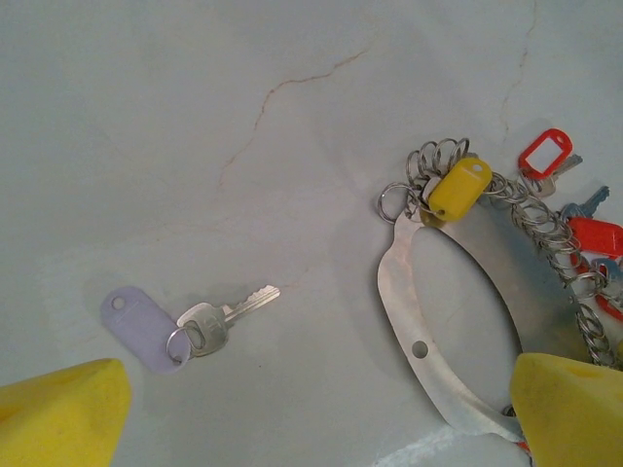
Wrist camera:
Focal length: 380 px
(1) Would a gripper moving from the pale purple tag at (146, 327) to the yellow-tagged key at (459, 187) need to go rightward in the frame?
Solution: yes
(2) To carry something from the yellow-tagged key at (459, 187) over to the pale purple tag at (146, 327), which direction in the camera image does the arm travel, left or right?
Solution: left
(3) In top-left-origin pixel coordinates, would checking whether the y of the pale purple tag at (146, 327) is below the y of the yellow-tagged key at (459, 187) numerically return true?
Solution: no
